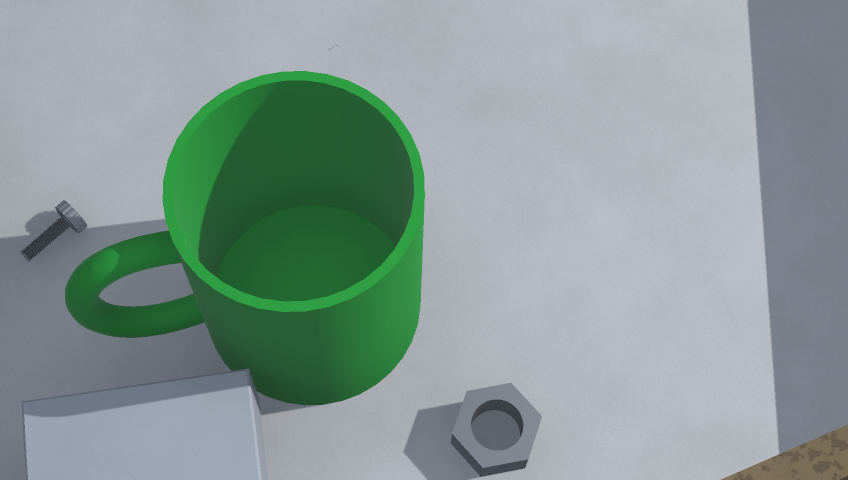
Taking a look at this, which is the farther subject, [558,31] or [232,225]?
[558,31]

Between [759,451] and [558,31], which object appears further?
[558,31]

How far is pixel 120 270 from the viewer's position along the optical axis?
1.372 ft

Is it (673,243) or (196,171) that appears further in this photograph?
(673,243)

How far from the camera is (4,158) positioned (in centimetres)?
52.0

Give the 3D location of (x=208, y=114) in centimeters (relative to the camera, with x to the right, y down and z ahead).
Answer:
(-6.1, -3.6, 42.0)

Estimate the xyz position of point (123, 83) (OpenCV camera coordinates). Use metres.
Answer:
(-0.108, -0.056, 0.532)

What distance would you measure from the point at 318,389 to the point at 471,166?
102 mm

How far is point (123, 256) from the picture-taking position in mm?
417

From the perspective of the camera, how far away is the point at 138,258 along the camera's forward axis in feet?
1.369

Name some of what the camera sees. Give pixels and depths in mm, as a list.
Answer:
- nut [499, 402]: 481 mm

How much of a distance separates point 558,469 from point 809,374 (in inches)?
3.59

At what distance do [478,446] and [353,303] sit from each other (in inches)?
3.55

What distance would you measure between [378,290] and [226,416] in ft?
0.245

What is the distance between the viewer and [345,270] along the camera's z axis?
0.503m

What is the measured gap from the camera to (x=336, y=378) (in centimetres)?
46.4

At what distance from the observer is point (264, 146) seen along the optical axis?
1.508ft

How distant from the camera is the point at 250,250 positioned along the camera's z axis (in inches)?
19.88
